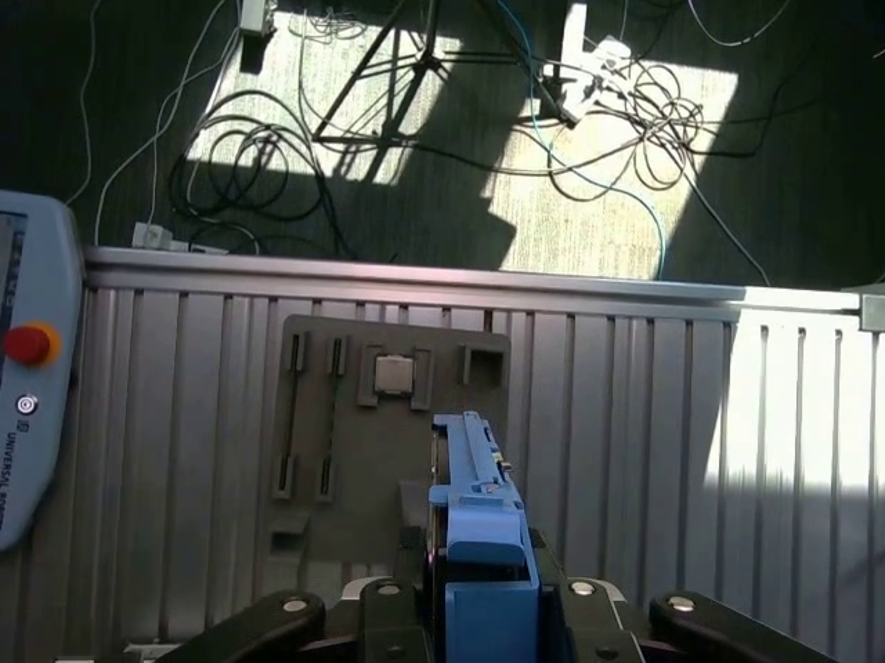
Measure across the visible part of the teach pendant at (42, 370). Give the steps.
Real size ≈ 25.1 cm
Endpoints: (42, 196), (42, 497)
Apparent size = 497 − 196 = 301 px
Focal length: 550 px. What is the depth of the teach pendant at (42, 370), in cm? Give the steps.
Distance from the camera = focal length × real size / apparent size = 550 × 25.1 / 301 = 45.9 cm
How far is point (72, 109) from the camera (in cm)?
131.9
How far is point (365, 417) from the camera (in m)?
0.493
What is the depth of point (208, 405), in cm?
49.4
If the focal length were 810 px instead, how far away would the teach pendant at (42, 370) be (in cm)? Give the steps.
Distance from the camera = focal length × real size / apparent size = 810 × 25.1 / 301 = 67.5 cm
